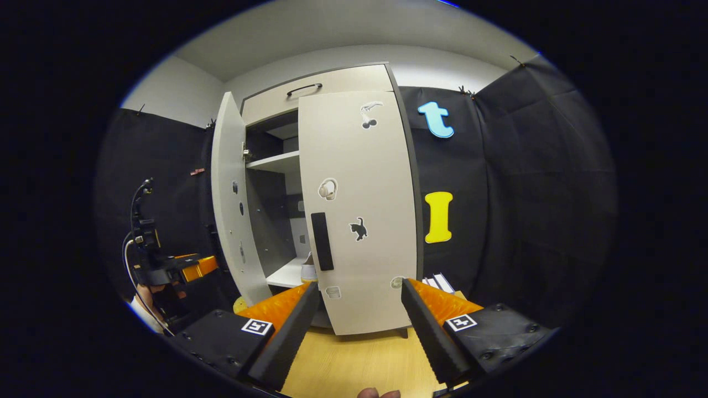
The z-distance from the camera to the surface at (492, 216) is 0.805m.
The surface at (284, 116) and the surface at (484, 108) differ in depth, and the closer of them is the surface at (284, 116).
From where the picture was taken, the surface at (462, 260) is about 0.889m away.
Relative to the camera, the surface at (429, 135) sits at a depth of 0.860m.
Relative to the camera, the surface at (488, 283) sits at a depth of 0.770m.
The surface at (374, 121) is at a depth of 0.380m.
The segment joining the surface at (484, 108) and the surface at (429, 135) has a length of 0.489m.
